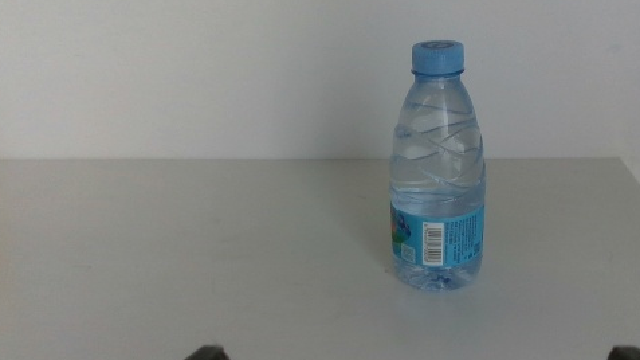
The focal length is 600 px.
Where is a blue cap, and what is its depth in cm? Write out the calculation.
Location: (436, 55)
Edge pixels: (412, 58), (463, 58)
Size in the image = 463 - 412 = 51 px
Physical size ~ 3.0 cm
Distance = focal length * physical size / size in the image = 600 * 3.0 / 51 = 35.3 cm
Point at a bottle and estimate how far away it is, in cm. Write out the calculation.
Location: (436, 159)
Edge pixels: (391, 165), (483, 165)
Size in the image = 483 - 391 = 92 px
Physical size ~ 5.8 cm
Distance = focal length * physical size / size in the image = 600 * 5.8 / 92 = 37.8 cm
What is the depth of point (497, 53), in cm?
56.9
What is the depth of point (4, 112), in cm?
63.3
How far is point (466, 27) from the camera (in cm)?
55.9
